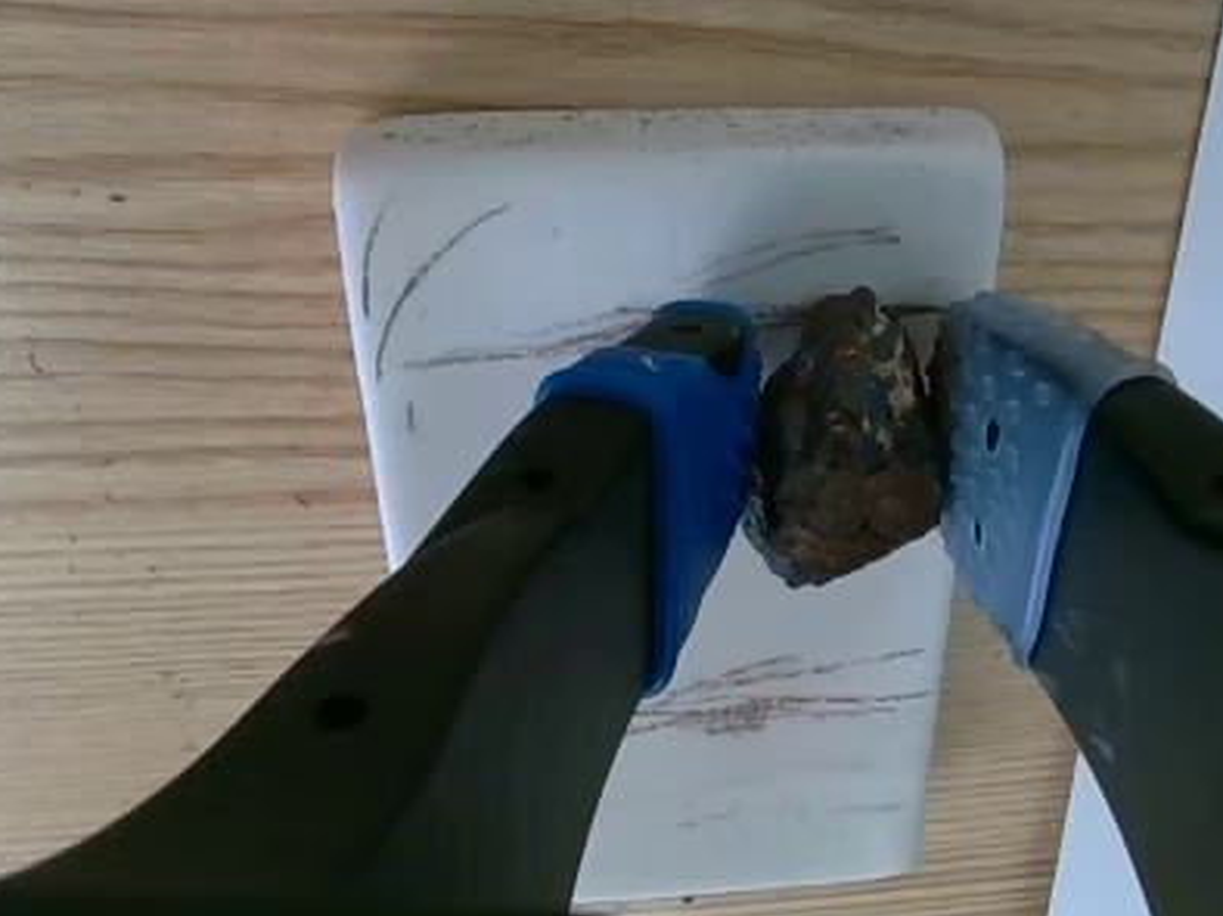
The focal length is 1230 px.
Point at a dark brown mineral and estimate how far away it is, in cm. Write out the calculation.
Pixel: (845, 451)
Edge pixels: (758, 437), (942, 437)
Apparent span = 942 − 758 = 184 px
Actual span ≈ 2.0 cm
Depth = focal length × actual span / apparent span = 1230 × 2.0 / 184 = 13.4 cm
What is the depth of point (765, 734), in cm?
14.4
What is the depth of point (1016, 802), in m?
0.176
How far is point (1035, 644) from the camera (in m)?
0.122
